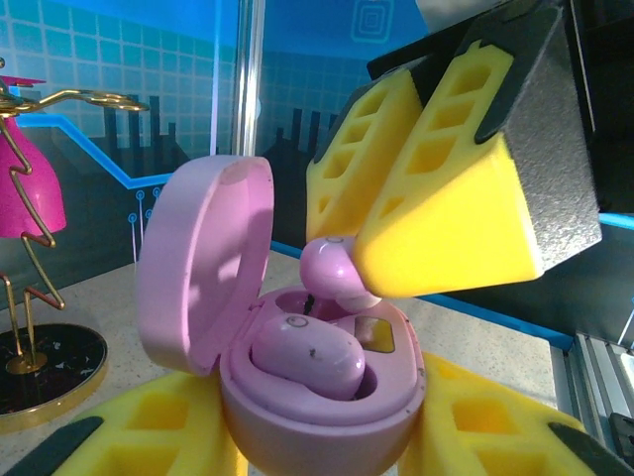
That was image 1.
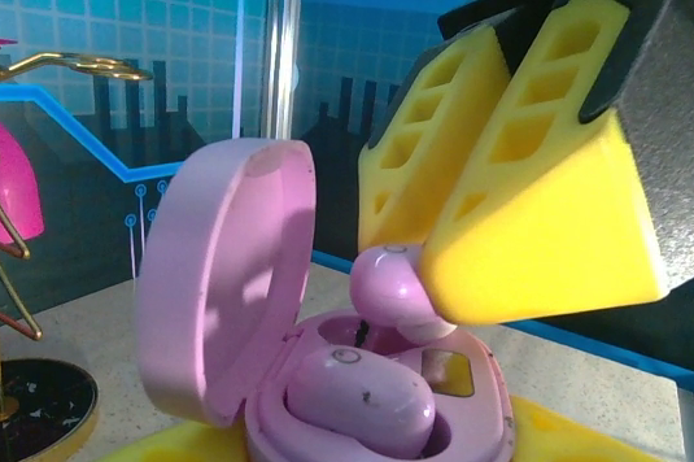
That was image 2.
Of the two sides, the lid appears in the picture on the left.
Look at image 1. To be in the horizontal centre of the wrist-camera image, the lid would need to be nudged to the right.
